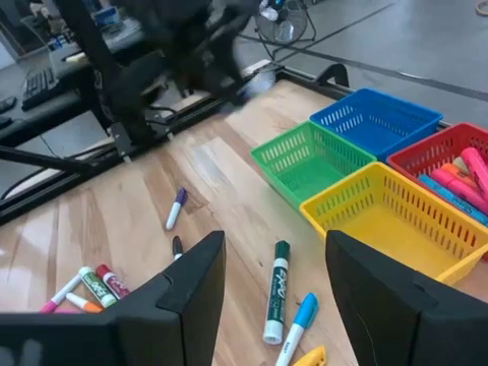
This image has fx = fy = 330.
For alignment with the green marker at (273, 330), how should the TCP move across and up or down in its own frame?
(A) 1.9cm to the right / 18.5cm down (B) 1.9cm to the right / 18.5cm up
A
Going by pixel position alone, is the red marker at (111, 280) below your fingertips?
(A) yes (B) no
A
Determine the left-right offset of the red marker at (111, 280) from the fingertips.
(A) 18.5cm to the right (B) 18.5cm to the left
B
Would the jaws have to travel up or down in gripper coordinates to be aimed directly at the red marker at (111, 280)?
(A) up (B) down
B
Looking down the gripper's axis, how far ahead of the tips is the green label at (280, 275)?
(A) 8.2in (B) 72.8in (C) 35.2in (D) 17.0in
A
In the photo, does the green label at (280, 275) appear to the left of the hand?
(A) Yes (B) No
B
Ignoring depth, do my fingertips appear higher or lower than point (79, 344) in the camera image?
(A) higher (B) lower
A
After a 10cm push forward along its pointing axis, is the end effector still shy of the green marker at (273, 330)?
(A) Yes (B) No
A
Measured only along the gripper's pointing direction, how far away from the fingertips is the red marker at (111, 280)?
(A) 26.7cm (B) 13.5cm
A
